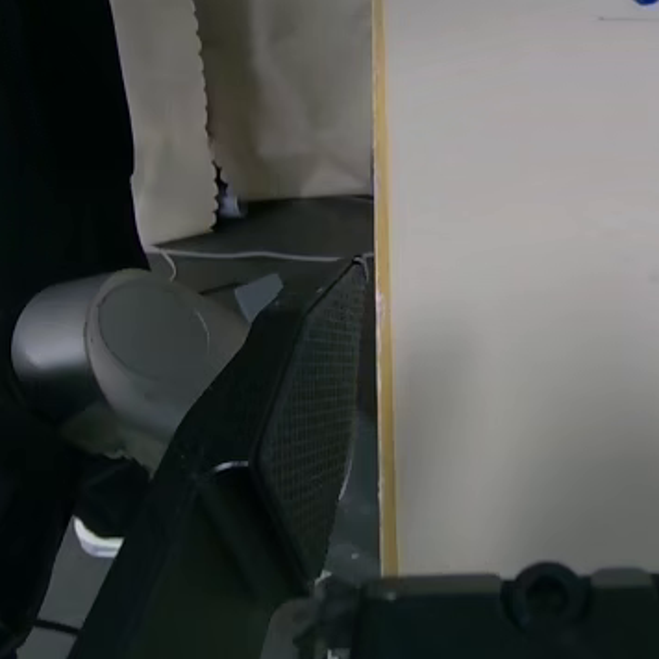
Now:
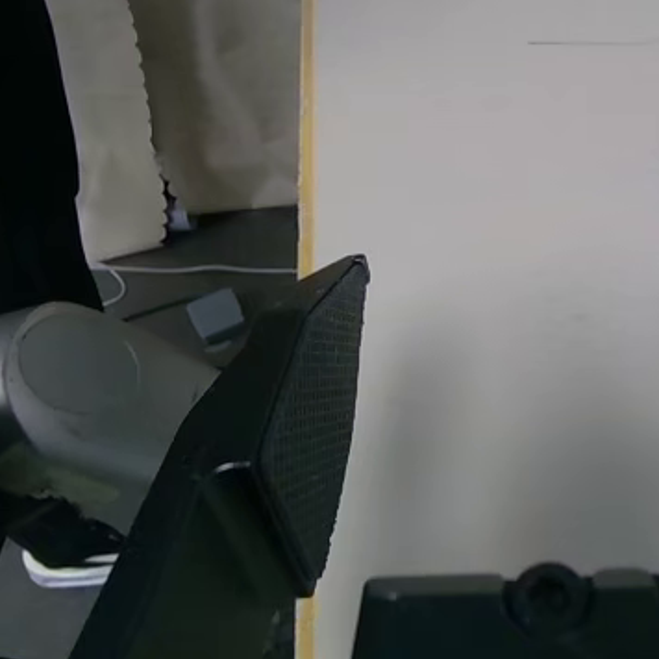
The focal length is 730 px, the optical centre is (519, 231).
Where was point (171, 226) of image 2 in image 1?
[221, 213]
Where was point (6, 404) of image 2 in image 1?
[87, 363]
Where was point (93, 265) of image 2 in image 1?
[147, 248]
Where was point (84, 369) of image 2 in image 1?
[157, 329]
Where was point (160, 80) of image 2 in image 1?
[216, 69]
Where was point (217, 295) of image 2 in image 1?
[264, 280]
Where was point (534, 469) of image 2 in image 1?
[619, 419]
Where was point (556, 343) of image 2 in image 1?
[637, 301]
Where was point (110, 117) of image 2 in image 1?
[167, 104]
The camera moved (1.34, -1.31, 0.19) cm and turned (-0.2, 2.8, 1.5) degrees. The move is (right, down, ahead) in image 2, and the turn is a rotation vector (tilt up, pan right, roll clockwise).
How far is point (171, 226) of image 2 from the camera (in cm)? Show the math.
In image 1: (221, 213)
Lens distortion: small
With the camera's turn undone = (221, 213) rotated by (0.2, -2.8, -1.5) degrees = (178, 218)
Shift in y = 218 - 226 = -8 px, too small to triangulate
Depth by eye ≈ 122.6 cm
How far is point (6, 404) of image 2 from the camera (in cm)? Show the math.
In image 1: (87, 363)
Lens distortion: too large to triangulate
Depth by eye ≈ 28.8 cm
